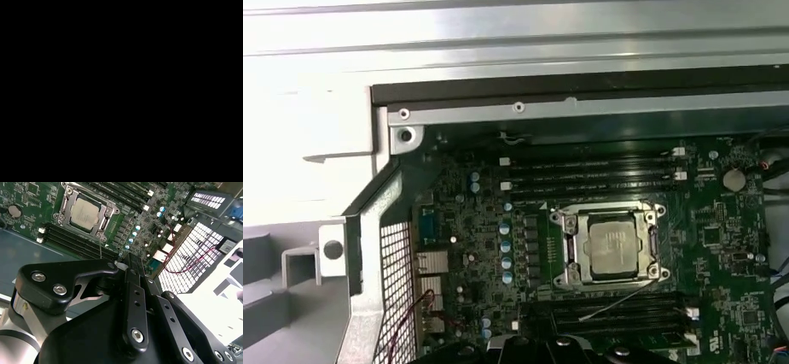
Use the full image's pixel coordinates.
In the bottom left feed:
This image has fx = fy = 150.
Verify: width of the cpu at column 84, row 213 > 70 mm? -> no
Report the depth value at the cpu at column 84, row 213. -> 253 mm
